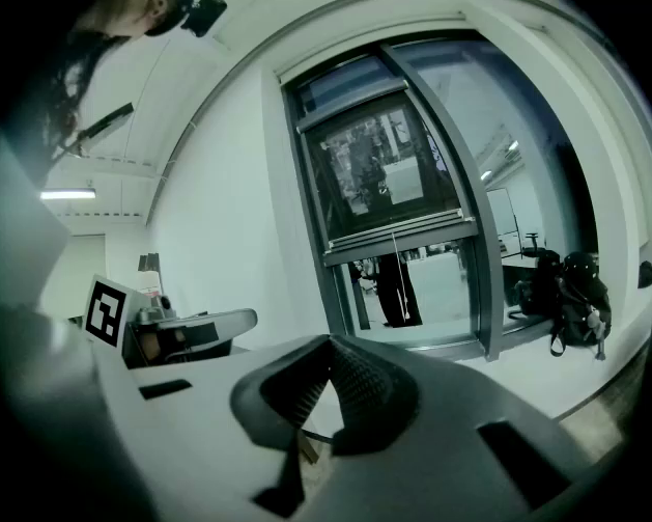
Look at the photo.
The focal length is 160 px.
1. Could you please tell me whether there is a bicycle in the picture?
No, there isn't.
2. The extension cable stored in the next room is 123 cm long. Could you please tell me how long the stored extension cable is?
123 cm
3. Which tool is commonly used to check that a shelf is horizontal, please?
A spirit level
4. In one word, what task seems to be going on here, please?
Unclear
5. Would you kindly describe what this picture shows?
A fisheye view past a gripper's dark, textured fingers shows a white-walled room with a large dark-framed window, a black backpack on the sill and a black-and-white square marker at the left.
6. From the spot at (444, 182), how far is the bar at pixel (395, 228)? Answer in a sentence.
The real-world distance between the spot at (444, 182) and the bar at pixel (395, 228) is approximately 31.6 centimeters.
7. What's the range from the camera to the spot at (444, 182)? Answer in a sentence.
The camera is separated from the spot at (444, 182) by 55.4 centimeters.
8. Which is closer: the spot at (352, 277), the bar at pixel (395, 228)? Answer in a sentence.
In the comparison between the spot at (352, 277) and the bar at pixel (395, 228), the closer to the camera is the bar at pixel (395, 228).
